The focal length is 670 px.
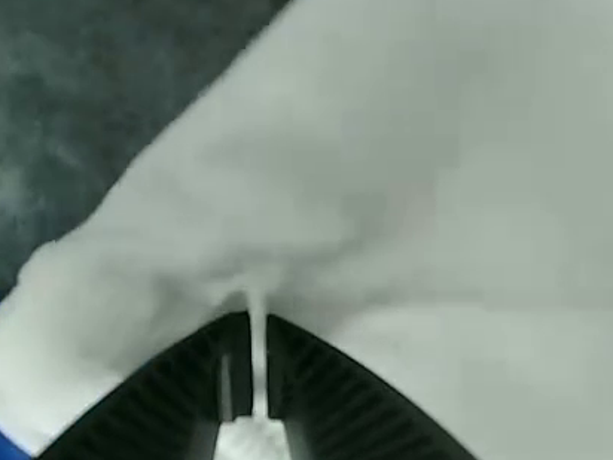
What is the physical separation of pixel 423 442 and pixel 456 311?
0.044m

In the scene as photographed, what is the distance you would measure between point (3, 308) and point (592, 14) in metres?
0.118

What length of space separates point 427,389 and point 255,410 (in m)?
0.040

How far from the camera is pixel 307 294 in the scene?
0.474ft

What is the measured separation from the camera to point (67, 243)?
0.128m

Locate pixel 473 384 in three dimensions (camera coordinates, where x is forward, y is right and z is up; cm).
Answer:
(15.5, 3.8, -3.5)

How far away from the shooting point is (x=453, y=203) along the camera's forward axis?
13.9cm

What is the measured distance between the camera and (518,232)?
0.134m

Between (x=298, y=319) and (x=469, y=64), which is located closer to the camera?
(x=469, y=64)

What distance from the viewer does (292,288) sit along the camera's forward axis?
0.471 feet

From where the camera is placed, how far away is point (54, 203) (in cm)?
12.2

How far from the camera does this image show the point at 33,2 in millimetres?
108

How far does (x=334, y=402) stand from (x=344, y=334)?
1.13 inches

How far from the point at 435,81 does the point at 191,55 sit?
4.7 centimetres

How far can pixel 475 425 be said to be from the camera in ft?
0.523

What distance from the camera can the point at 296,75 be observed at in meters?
0.127

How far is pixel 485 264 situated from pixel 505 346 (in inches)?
0.86

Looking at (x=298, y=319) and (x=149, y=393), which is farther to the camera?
(x=298, y=319)

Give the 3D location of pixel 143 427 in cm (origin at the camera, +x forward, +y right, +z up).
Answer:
(11.3, -2.7, -3.3)

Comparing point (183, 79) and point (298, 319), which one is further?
point (298, 319)

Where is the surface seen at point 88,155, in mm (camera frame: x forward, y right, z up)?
(118, -39, 13)
